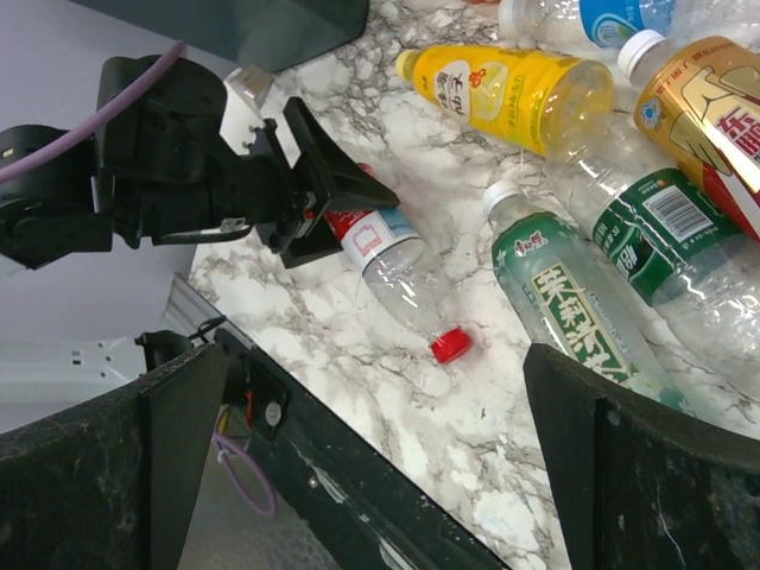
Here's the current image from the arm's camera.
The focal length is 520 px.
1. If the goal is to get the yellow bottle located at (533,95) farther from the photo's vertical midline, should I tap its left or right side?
left
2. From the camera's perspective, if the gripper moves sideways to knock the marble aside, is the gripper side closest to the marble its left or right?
right
